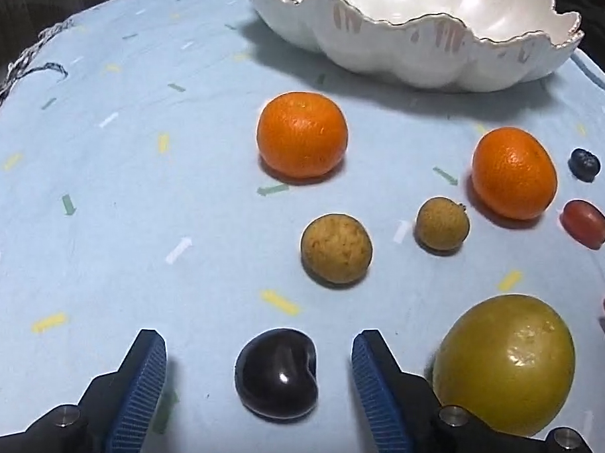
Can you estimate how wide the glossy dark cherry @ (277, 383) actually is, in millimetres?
25 mm
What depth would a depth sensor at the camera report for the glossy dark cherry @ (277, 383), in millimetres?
114 mm
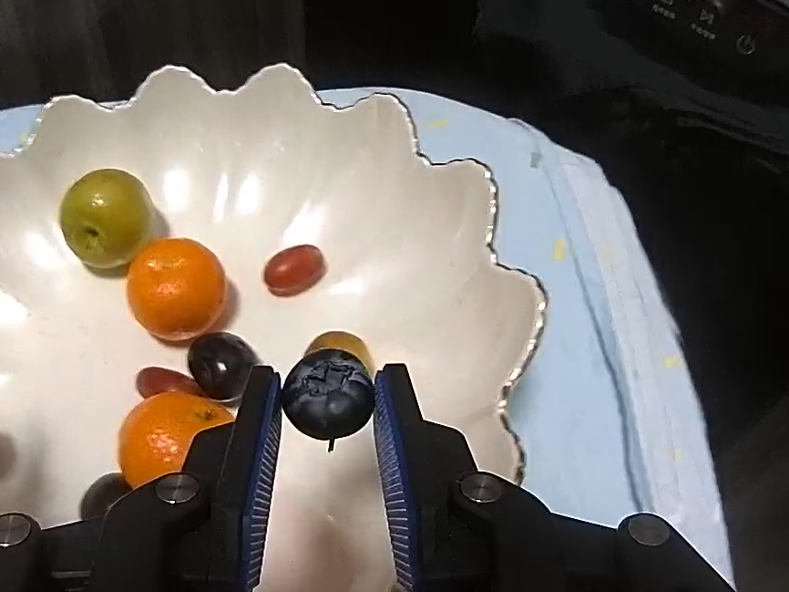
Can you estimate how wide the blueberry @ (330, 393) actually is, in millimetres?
19 mm
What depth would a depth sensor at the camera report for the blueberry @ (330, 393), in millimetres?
109 mm
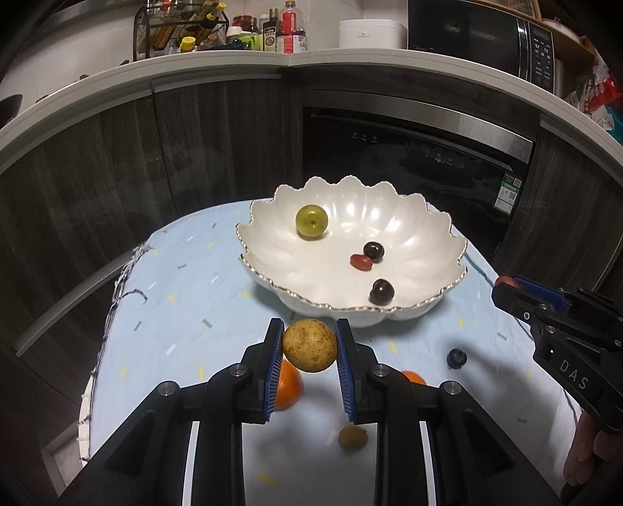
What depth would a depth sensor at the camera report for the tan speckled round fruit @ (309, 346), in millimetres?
101 mm
